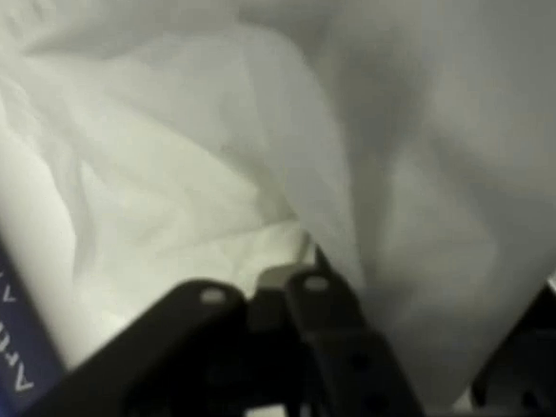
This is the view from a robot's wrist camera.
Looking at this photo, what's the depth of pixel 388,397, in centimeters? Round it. 9 centimeters from the camera.
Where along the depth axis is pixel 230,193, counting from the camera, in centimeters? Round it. The camera is 16 centimeters from pixel 230,193.
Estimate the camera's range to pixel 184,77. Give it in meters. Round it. Around 0.16 meters.
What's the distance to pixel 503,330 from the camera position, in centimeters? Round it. Pixel 503,330 sits about 13 centimeters away.
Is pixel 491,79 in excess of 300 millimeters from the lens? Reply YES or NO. NO
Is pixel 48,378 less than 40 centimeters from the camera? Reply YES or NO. YES
